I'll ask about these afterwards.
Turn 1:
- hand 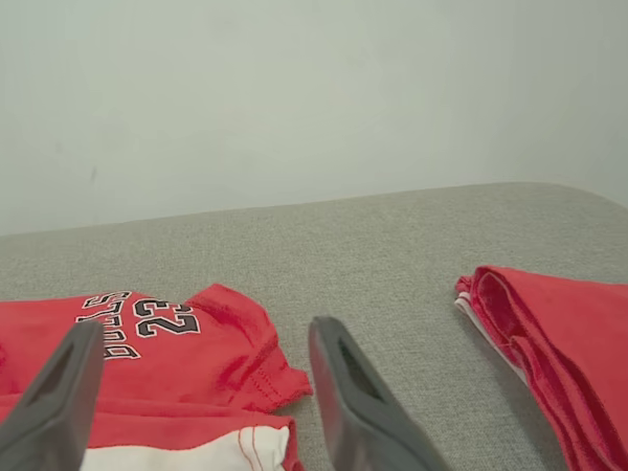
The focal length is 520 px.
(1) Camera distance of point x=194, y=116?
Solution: 58.7 centimetres
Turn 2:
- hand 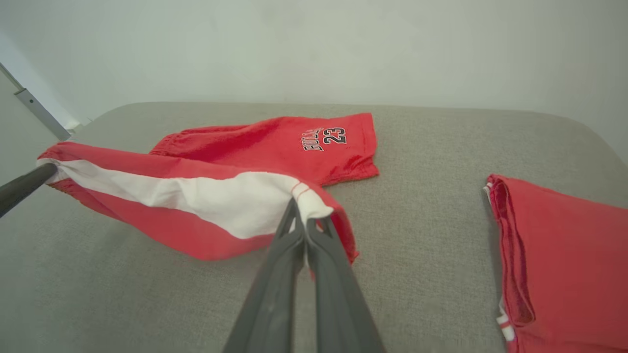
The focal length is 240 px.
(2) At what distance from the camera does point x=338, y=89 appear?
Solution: 60.9 centimetres
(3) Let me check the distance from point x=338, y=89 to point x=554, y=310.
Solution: 57.5 centimetres
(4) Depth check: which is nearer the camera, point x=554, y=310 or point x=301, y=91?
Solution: point x=554, y=310
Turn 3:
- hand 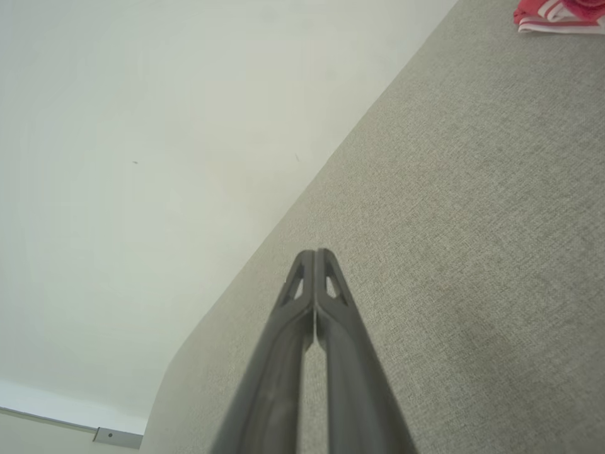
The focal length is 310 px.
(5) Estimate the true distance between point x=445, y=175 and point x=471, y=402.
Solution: 16.5 centimetres
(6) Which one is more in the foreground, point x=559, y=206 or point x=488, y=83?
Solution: point x=559, y=206
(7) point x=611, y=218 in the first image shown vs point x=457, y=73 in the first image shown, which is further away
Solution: point x=457, y=73 in the first image shown
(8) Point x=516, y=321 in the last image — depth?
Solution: 14.1 centimetres
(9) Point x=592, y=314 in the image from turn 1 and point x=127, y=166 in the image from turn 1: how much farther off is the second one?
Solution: 34.4 centimetres
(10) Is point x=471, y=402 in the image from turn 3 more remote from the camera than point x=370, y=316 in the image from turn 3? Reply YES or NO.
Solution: NO
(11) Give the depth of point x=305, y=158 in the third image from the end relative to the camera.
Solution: 62.8 centimetres
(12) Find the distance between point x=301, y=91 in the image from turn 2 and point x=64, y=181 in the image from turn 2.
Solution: 53.5 centimetres
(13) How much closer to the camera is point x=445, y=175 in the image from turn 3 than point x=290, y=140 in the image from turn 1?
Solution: 37.8 centimetres
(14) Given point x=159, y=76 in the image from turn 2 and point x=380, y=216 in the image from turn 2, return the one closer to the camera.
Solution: point x=380, y=216 in the image from turn 2
